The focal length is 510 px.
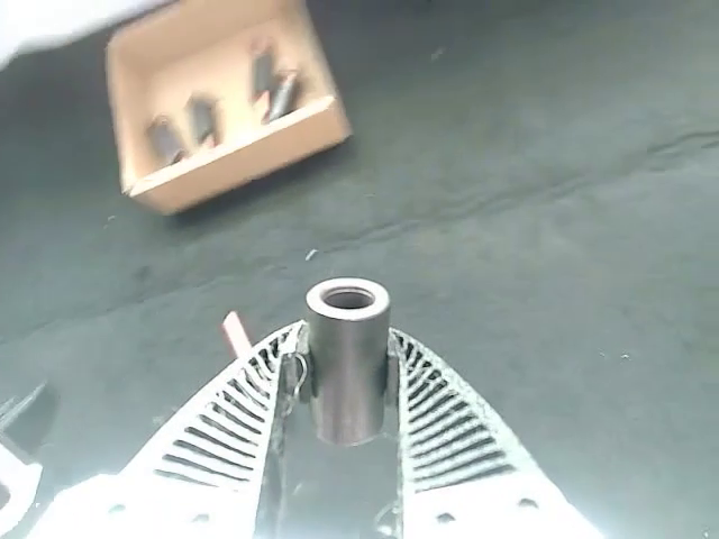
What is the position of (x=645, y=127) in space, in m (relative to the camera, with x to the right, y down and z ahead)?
(0.177, -0.082, 0.313)

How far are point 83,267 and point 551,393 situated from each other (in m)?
0.348

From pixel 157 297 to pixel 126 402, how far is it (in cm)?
7.5

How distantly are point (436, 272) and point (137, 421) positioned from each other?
0.730 feet

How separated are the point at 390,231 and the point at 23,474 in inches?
11.85

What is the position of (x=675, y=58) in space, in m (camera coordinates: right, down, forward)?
(0.203, -0.129, 0.323)

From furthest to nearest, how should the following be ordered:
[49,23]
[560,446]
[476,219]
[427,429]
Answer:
[49,23] → [476,219] → [560,446] → [427,429]

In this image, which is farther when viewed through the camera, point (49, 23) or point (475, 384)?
point (49, 23)

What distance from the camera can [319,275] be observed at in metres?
0.342

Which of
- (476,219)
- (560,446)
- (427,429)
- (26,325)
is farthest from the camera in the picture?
(26,325)

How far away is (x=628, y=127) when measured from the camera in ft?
1.038

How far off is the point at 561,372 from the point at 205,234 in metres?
0.258

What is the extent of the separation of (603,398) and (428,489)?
0.730 ft

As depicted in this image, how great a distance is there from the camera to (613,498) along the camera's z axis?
0.824 ft

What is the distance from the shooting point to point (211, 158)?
34.8cm

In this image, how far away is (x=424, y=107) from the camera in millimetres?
363

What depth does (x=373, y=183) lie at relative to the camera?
355mm

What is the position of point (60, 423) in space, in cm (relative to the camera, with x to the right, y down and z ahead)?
(-20.8, 11.4, 36.1)

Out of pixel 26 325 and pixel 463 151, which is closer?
pixel 463 151

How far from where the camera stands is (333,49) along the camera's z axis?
0.407 metres

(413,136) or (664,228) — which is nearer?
(664,228)

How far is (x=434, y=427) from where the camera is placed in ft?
0.311

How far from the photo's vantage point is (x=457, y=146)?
34.5cm
